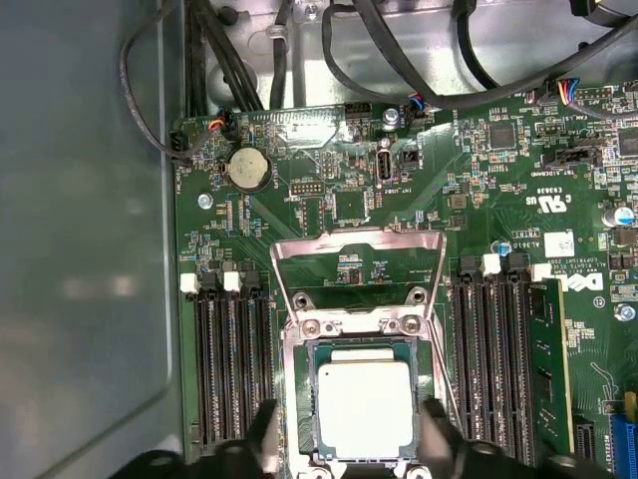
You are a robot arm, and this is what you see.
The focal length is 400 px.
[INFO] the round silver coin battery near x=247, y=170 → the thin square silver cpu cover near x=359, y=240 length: 6.4 cm
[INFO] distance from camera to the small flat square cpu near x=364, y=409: 18.0 cm
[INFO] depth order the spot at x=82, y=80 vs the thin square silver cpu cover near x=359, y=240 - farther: the thin square silver cpu cover near x=359, y=240
